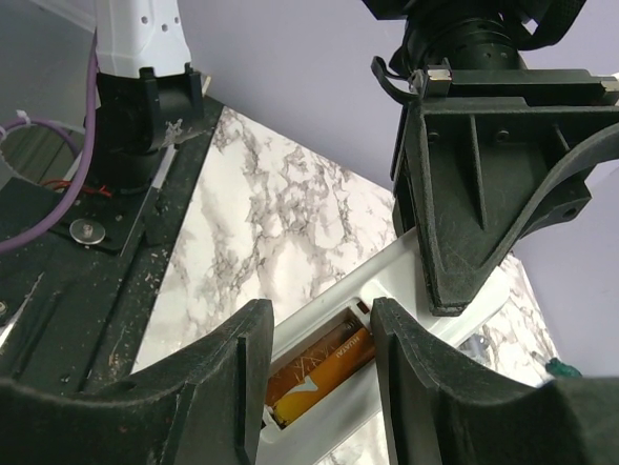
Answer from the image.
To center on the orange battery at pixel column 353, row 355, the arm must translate right.
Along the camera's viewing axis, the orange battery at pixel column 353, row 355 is 14.7 centimetres out.
